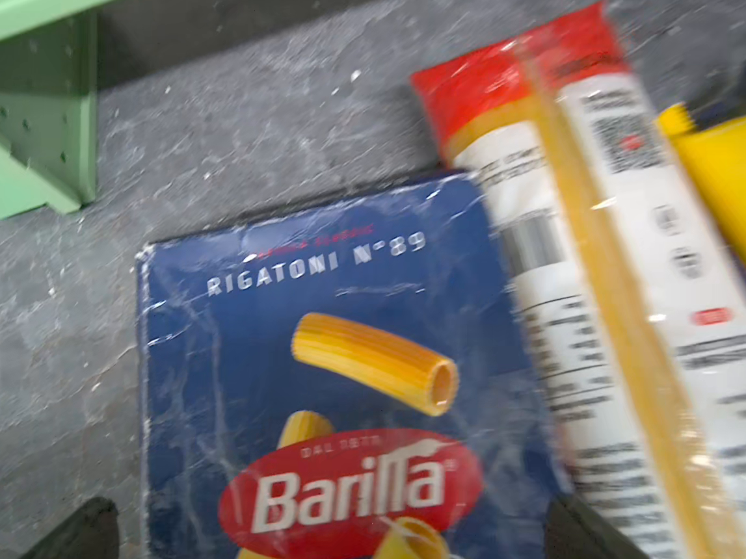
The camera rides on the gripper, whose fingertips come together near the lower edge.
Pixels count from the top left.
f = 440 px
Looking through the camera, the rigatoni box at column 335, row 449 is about 15 centimeters away.
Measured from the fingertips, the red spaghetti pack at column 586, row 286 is 12 centimeters away.
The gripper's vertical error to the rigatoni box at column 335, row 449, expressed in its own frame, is 3 centimeters down.
